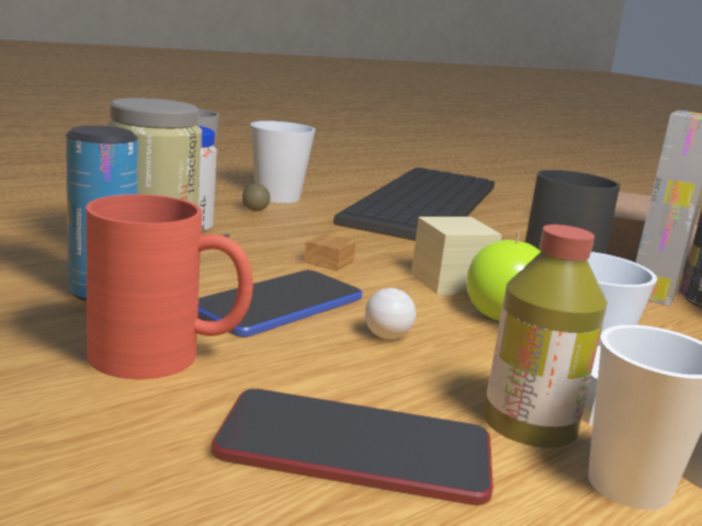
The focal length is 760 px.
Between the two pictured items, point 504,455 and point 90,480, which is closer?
point 90,480

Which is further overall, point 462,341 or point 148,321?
point 462,341

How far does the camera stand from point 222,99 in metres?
1.859

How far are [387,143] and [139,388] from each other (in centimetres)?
107.7

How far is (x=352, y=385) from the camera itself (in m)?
0.522

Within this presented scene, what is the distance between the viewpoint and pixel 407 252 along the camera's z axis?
2.704 ft

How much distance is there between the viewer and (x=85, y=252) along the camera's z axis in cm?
59.2

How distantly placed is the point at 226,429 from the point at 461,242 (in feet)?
1.090

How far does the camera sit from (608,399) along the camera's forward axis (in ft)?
1.351

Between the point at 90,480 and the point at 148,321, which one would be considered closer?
the point at 90,480

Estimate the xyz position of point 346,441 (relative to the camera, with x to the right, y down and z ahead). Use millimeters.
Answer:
(-3, 102, 438)

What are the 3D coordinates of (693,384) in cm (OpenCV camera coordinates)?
(17.2, 6.1, 38.4)

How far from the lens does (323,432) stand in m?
0.445

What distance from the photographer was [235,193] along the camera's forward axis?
3.253 ft

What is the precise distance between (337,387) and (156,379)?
0.120m

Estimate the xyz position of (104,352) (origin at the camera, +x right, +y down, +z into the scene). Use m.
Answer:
(-0.160, 0.058, 0.496)

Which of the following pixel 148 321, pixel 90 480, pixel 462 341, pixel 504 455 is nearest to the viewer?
pixel 90 480

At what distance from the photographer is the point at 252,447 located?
42.2 cm

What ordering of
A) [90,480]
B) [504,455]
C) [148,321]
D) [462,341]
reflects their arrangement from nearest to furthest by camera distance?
[90,480], [504,455], [148,321], [462,341]

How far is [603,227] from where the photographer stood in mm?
734

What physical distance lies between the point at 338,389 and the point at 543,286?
155 mm
